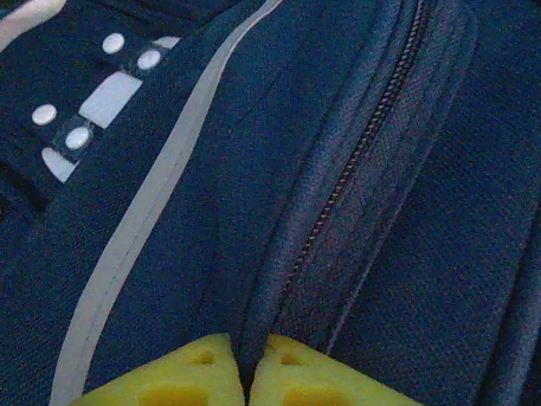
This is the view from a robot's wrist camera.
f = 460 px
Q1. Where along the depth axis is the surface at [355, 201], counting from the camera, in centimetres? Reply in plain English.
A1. The camera sees the surface at [355, 201] at a depth of 8.9cm.

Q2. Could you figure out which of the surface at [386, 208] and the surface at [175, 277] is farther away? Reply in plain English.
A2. Out of the surface at [386, 208] and the surface at [175, 277], the one further from the camera is the surface at [175, 277].

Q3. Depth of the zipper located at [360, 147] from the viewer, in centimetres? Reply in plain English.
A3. The distance from the camera to the zipper located at [360, 147] comes out to 8.7cm.

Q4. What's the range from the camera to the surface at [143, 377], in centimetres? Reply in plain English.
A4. The surface at [143, 377] lies at roughly 7.2cm from the camera.

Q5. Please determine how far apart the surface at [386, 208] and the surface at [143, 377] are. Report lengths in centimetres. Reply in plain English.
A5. The real-world distance between the surface at [386, 208] and the surface at [143, 377] is approximately 5.5cm.

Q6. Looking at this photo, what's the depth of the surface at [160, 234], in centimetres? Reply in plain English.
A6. From the viewpoint of this photo, the surface at [160, 234] is 12.1cm away.

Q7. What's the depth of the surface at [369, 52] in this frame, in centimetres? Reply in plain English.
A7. The camera sees the surface at [369, 52] at a depth of 8.7cm.

